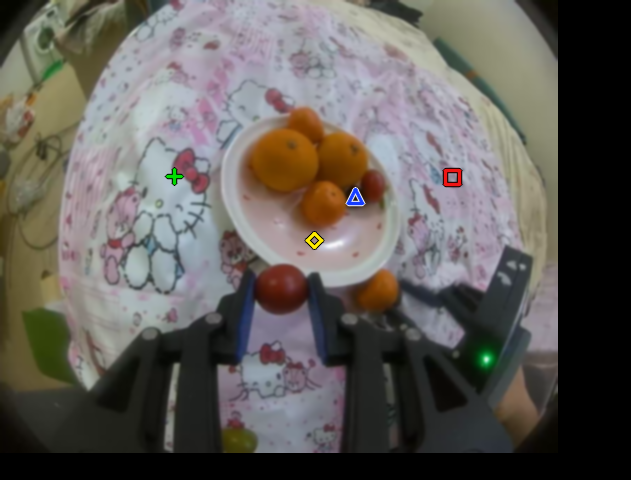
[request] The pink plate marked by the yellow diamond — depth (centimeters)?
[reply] 21 centimeters.
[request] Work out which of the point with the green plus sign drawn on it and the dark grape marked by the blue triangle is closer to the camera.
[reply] The point with the green plus sign drawn on it.
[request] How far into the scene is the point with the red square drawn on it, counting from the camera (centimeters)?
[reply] 30 centimeters.
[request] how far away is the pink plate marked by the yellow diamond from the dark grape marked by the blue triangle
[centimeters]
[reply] 7 centimeters.
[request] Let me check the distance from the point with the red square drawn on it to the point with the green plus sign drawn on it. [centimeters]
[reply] 44 centimeters.
